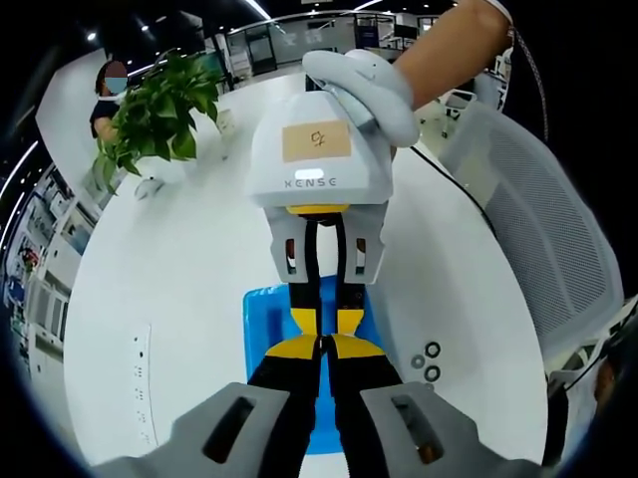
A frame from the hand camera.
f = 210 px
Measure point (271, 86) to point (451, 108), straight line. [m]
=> 1.689 m
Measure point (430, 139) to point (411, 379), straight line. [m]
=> 2.114 m
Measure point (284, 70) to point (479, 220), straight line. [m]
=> 6.335 m
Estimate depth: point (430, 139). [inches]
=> 67.0 in
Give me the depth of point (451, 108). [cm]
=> 149.9 cm
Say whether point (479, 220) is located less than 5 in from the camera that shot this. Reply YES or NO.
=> NO
